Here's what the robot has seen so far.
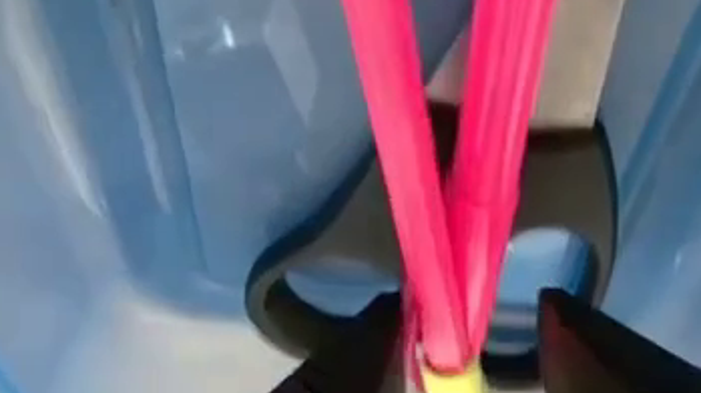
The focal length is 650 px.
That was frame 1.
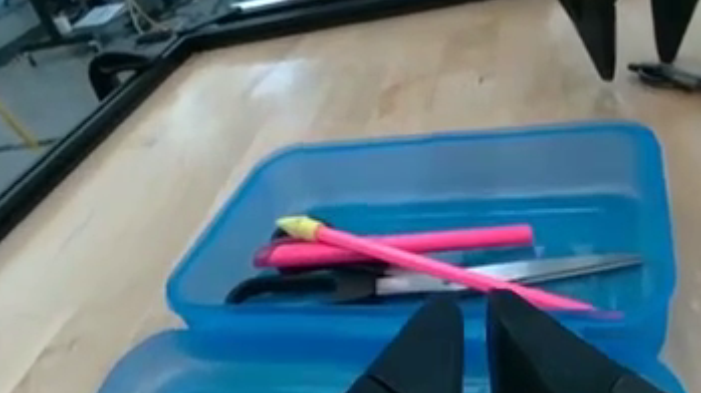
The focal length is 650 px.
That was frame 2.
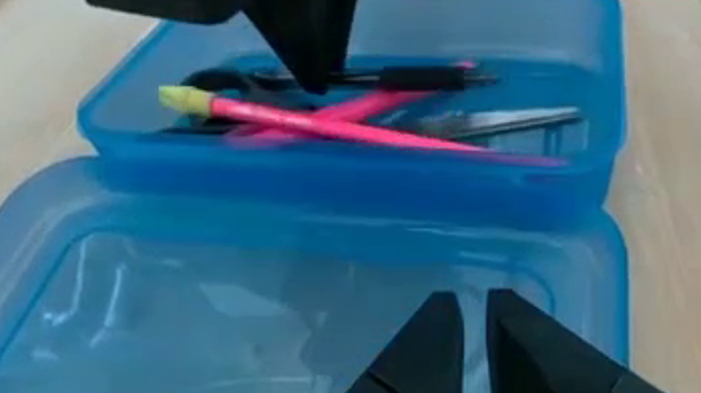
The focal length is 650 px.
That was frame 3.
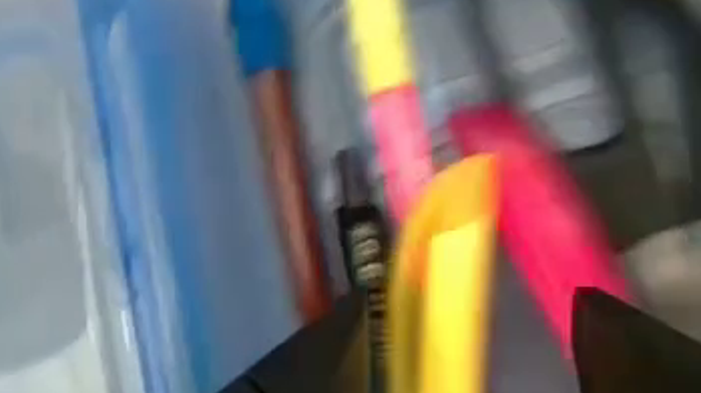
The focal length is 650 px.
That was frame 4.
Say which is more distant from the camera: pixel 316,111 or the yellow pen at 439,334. pixel 316,111
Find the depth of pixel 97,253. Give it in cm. approx. 14 centimeters
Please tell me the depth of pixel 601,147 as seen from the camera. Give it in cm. approx. 11 centimeters
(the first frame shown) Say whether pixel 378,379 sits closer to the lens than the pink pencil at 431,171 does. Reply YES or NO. YES
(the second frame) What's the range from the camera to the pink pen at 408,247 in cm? approx. 31 centimeters
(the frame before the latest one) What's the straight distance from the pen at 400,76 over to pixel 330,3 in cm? approx. 5 centimeters
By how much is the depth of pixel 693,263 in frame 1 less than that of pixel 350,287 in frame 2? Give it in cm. 17 centimeters
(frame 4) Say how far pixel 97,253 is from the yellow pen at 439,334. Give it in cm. approx. 7 centimeters
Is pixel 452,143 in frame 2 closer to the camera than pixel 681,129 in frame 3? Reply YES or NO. NO
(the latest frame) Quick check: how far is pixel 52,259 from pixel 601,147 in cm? approx. 11 centimeters
